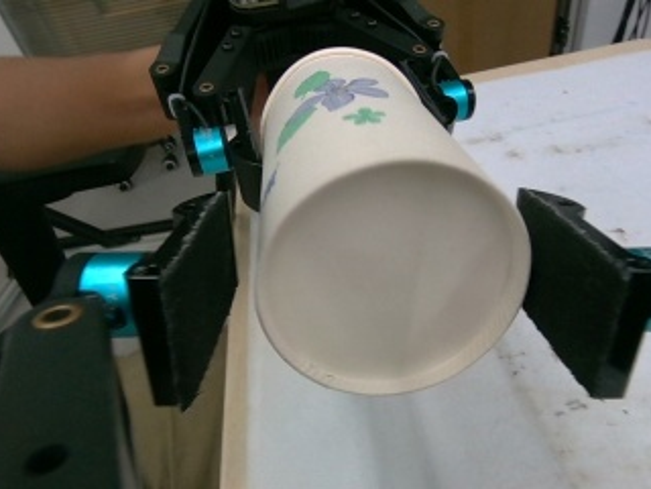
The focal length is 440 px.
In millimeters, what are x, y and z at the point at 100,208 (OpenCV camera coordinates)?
(-849, -135, 1692)

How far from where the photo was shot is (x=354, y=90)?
9.7 cm

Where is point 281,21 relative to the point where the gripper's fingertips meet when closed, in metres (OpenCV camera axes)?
(-0.030, -0.099, 0.070)

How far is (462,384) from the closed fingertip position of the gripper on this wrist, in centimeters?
14.6

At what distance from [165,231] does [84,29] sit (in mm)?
1581

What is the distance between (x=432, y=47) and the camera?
174 millimetres

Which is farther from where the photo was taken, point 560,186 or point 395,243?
point 560,186

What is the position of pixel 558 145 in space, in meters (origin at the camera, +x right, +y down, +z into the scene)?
(0.211, -0.089, 0.393)

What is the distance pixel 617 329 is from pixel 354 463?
0.542 feet

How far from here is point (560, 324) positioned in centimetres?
8.6

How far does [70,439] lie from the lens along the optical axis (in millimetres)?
46

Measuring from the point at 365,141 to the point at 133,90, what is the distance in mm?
299

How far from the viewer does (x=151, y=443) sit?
34.8 cm

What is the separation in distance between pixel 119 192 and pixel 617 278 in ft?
6.339

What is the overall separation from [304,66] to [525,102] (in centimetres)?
41.6

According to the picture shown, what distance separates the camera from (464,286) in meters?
0.085

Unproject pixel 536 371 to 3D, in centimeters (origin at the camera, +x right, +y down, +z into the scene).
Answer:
(11.0, 6.6, 22.6)

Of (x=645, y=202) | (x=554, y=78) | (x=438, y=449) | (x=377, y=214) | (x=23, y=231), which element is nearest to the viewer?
(x=377, y=214)

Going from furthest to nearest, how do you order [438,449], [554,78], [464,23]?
[464,23] → [554,78] → [438,449]

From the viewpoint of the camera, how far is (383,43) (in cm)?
16.5

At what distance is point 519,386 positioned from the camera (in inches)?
8.70

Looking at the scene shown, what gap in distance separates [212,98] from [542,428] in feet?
0.659

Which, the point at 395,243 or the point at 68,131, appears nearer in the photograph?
the point at 395,243

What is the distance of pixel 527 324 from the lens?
249 millimetres

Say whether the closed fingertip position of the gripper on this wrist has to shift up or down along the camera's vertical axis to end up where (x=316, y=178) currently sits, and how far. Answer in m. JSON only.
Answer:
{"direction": "up", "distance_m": 0.018}

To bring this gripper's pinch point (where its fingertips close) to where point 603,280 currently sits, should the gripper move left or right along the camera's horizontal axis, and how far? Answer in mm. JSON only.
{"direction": "right", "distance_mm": 35}

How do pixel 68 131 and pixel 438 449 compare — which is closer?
pixel 438 449
